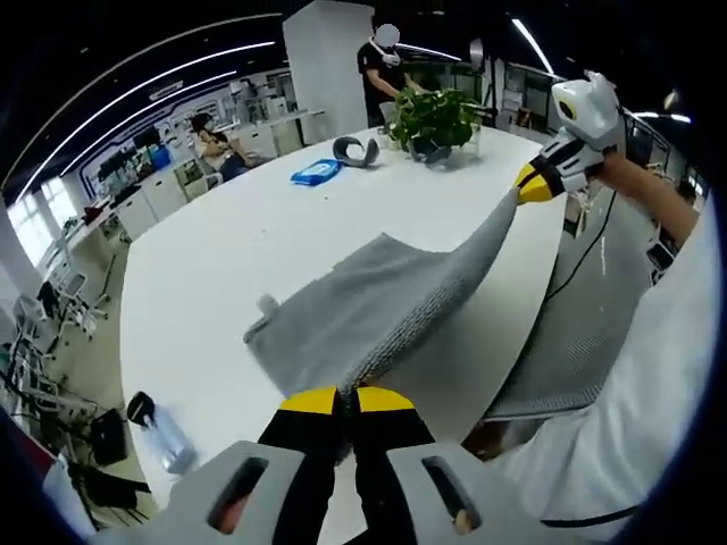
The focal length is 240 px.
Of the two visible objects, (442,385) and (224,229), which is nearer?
(442,385)

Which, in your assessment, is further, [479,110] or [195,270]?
[479,110]

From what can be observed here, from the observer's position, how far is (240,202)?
736 millimetres

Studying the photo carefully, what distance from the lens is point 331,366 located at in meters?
0.312

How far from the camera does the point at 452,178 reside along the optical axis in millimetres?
695

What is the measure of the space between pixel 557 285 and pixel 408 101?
853mm

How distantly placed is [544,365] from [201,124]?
8.699 ft

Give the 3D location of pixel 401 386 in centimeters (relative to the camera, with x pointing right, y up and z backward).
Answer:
(6.1, -14.3, -28.5)

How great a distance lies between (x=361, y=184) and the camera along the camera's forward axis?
0.701m

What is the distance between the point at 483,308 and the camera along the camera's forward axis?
13.80 inches

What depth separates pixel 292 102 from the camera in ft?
10.859

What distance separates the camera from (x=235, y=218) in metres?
0.656

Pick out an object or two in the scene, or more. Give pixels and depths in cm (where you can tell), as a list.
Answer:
- water bottle (163, 432)
- blue packet (315, 172): 76.0 cm
- potted plant (432, 119): 70.9 cm
- white bench (227, 244): 56.2 cm
- grey towel (375, 301): 38.5 cm

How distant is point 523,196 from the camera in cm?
22.2

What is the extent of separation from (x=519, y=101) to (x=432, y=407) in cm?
811.4

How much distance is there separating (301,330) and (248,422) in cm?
16.4

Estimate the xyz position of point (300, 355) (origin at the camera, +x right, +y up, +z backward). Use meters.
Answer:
(-0.078, -0.115, -0.329)

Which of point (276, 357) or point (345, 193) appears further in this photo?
point (345, 193)
